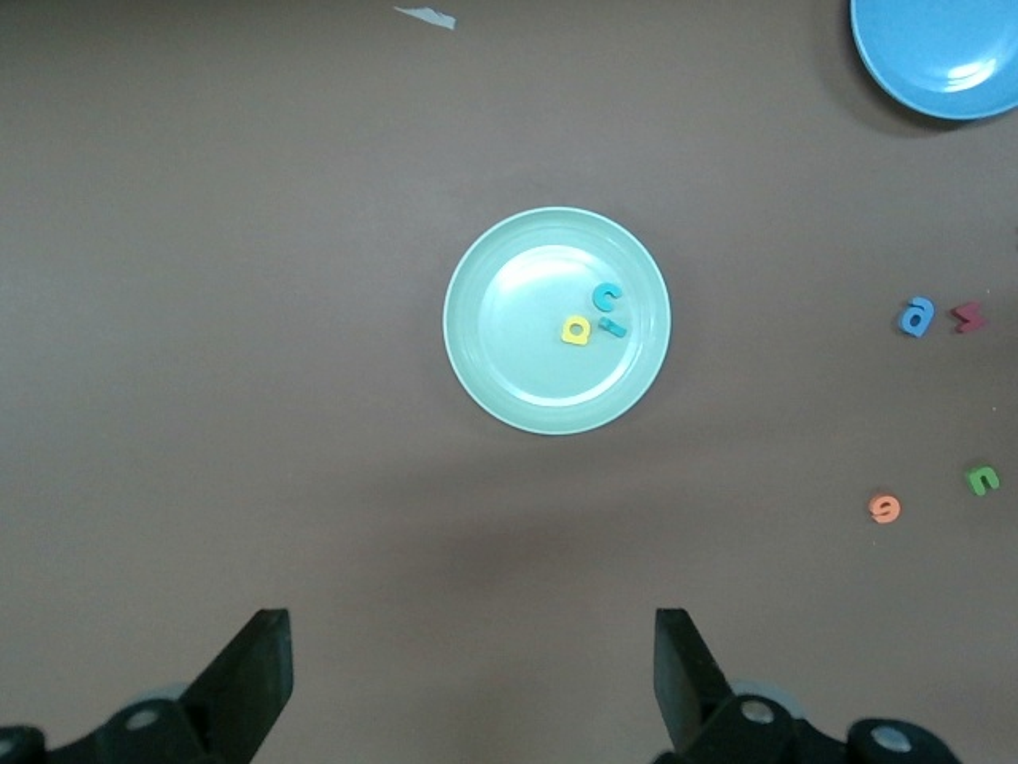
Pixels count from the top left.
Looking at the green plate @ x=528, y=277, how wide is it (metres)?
I'd estimate 0.196 meters.
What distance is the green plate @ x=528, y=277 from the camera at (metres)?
I'd estimate 0.549 meters.
